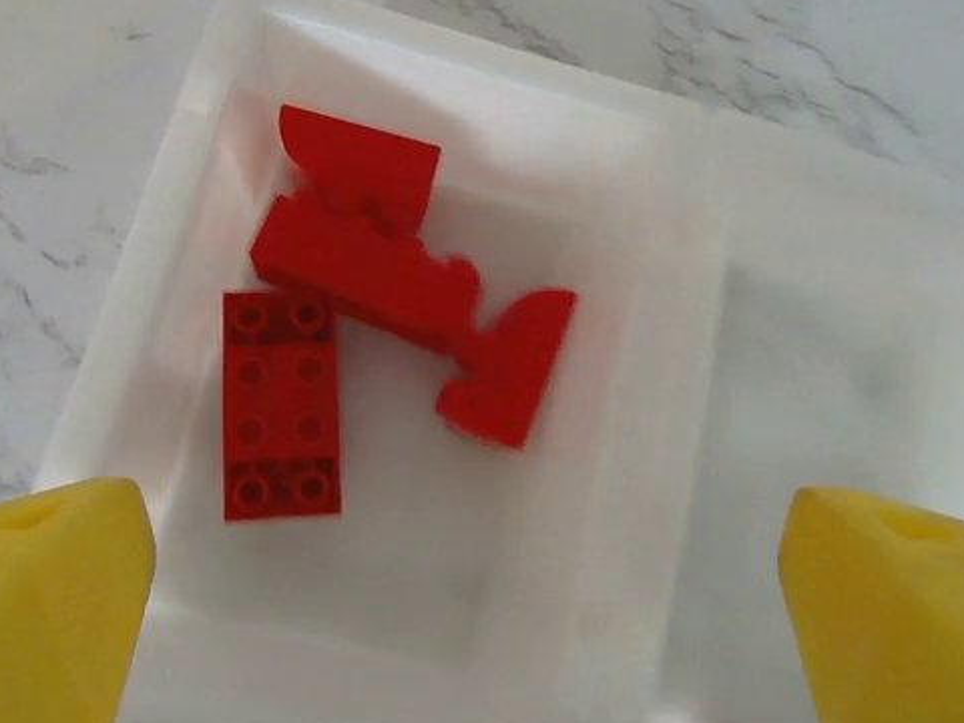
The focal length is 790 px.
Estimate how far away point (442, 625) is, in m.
0.231
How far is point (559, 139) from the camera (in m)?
0.205
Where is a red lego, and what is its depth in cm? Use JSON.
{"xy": [282, 434], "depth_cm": 21.6}
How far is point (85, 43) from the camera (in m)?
0.256
